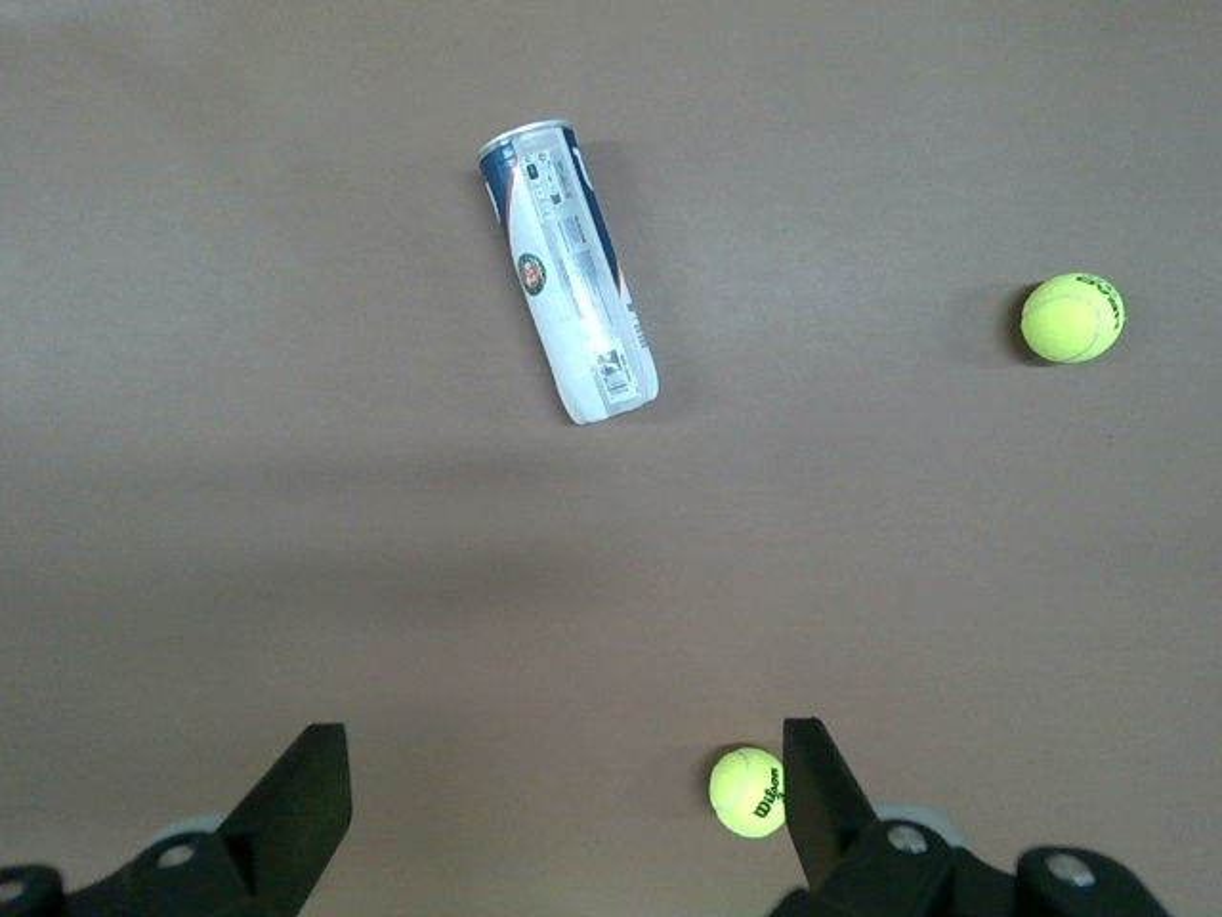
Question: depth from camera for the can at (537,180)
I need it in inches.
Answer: About 20.1 inches.

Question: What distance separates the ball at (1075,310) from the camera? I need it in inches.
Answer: I'd say 21.0 inches.

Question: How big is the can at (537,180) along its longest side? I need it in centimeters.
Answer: Around 20.8 centimeters long.

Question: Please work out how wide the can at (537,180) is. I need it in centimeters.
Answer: About 7.2 centimeters.

